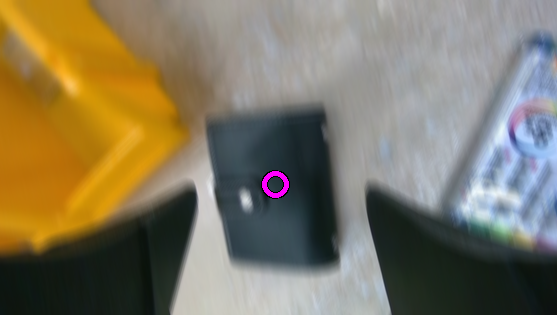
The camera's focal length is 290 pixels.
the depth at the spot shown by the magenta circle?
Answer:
It's roughly 179 mm from the lens.
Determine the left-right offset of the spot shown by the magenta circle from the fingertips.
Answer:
Looks like 3 mm left.
